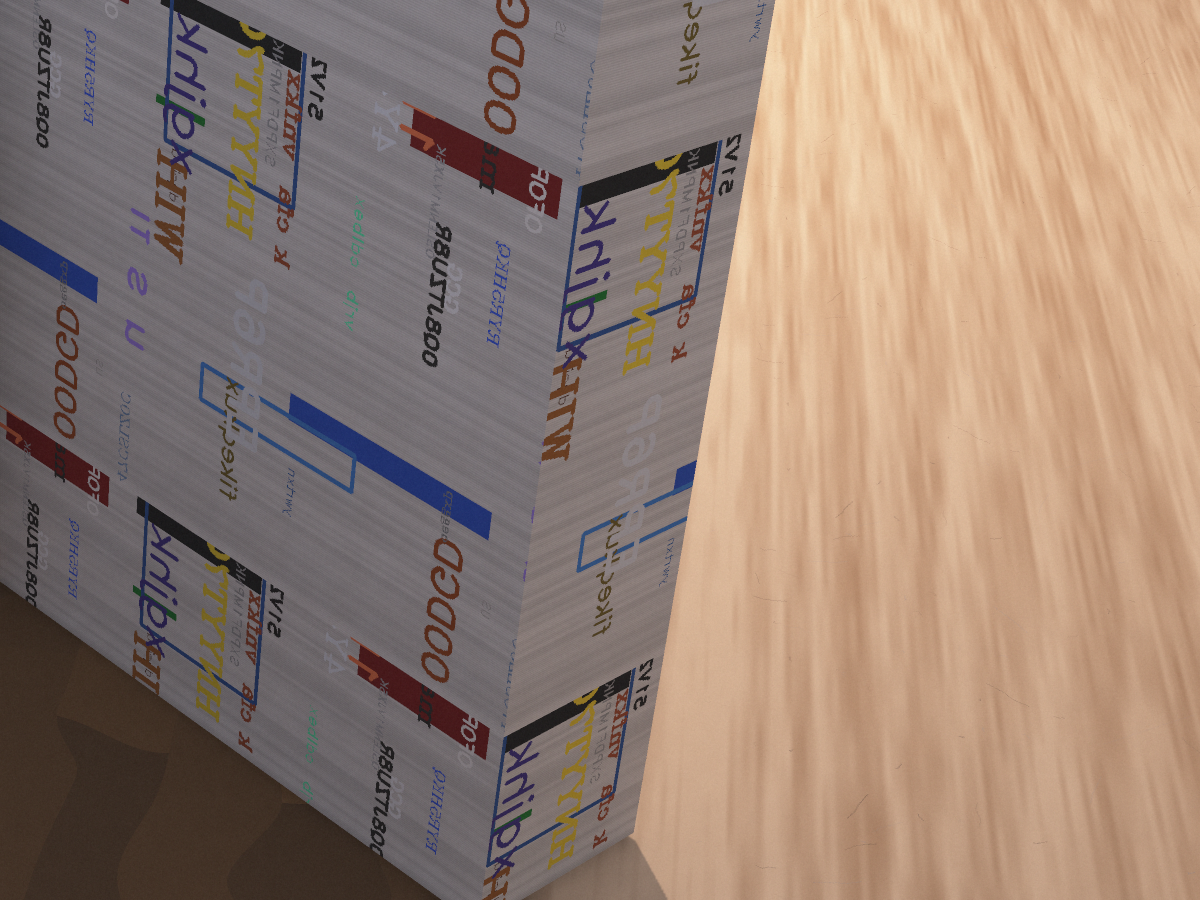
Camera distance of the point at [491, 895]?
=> About 24 inches
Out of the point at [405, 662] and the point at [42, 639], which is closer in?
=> The point at [405, 662]
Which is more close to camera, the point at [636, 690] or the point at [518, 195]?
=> The point at [518, 195]
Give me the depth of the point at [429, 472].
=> About 22 inches
